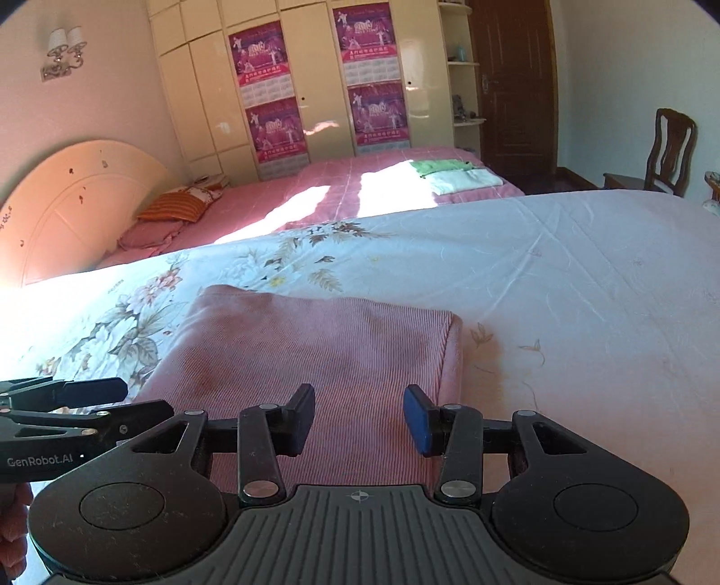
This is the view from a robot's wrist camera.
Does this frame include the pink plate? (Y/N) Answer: N.
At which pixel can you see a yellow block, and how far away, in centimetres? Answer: No yellow block in view.
